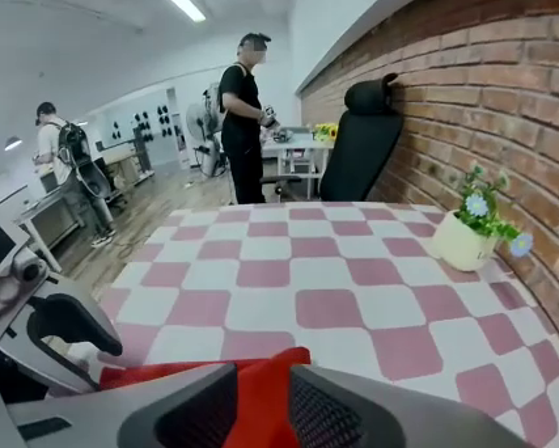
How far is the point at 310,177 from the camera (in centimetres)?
158.4

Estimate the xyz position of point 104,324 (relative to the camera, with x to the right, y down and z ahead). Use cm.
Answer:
(-18.4, 9.5, 14.2)

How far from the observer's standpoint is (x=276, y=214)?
1.565ft

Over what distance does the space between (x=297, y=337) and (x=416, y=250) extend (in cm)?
29.4

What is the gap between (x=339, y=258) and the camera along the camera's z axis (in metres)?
0.326

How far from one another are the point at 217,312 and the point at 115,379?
0.148 meters

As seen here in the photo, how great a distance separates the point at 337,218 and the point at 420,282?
0.227 m

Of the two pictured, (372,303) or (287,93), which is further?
(287,93)

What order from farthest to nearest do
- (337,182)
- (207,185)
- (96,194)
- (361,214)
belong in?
(207,185) > (96,194) > (337,182) > (361,214)

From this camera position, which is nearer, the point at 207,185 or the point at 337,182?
the point at 337,182

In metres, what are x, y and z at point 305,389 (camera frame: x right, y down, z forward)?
(0.014, 0.076, 0.072)

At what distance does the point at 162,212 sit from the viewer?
2581 mm

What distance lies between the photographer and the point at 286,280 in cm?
28.3

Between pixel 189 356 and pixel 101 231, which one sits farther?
pixel 101 231

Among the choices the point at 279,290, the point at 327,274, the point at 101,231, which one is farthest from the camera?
the point at 101,231

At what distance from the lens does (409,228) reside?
41.6 cm

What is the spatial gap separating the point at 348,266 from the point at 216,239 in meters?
0.258

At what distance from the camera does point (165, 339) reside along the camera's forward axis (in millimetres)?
191

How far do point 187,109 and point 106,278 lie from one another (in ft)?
12.640

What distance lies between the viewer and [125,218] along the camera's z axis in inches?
101.46

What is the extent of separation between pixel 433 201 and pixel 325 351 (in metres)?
0.638

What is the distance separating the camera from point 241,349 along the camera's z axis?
0.613 ft

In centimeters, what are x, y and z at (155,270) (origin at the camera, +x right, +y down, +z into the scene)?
(-22.4, 7.6, 31.0)
